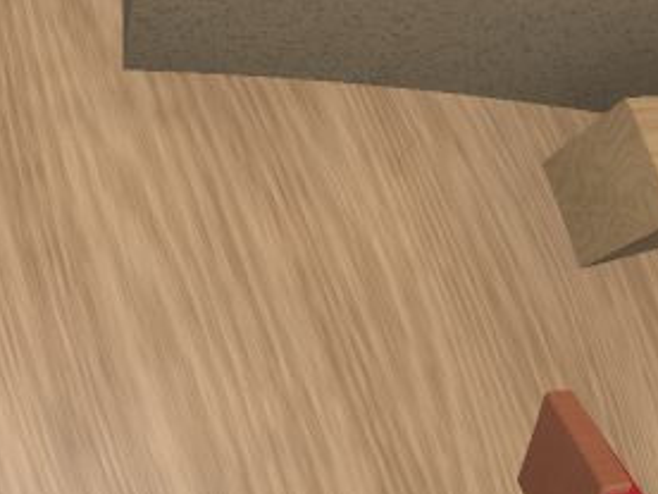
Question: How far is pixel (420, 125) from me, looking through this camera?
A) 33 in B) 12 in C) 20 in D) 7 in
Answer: D

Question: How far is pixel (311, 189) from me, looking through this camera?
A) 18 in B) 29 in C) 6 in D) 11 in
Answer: C

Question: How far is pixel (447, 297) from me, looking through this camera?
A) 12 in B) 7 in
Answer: B

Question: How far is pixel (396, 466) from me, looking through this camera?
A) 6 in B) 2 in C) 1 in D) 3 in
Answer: A

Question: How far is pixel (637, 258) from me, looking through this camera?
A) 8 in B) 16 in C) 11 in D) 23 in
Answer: A

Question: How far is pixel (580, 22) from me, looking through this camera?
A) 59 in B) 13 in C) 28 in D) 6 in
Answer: D

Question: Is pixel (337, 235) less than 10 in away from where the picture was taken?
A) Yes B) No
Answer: A

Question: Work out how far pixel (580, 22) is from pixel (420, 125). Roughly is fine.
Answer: 2 in

